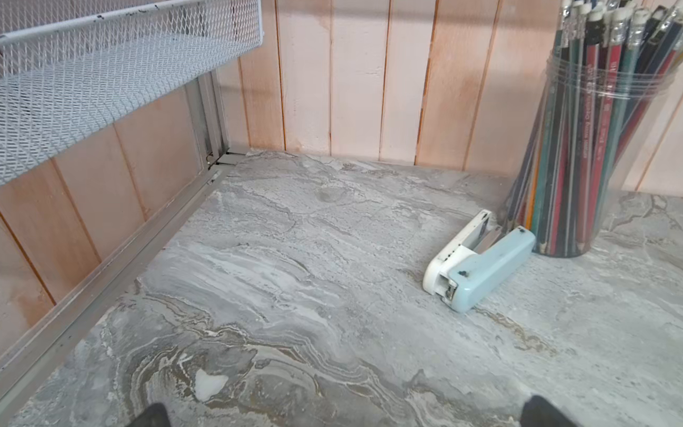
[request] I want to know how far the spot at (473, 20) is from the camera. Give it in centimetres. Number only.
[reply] 38.8
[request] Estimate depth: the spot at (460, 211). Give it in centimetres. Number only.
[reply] 36.8
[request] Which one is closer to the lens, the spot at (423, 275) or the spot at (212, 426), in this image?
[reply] spot at (212, 426)
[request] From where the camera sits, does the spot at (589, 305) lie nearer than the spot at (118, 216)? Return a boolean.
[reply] true
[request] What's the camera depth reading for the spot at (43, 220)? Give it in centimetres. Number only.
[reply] 30.6
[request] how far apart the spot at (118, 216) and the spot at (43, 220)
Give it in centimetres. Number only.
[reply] 7.3
